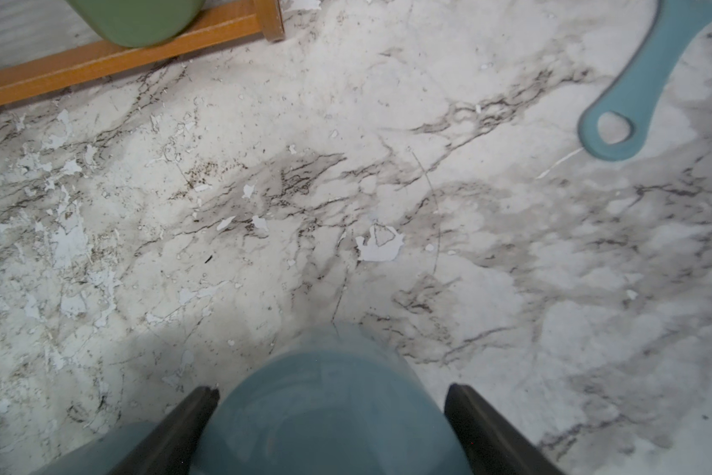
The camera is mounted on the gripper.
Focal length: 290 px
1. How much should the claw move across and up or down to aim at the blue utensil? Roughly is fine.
right 16 centimetres and up 9 centimetres
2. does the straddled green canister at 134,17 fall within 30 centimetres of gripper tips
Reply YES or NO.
YES
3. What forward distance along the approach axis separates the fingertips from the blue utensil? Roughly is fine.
11 centimetres
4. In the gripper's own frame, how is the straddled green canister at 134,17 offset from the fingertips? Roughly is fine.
left 10 centimetres, up 12 centimetres and forward 11 centimetres
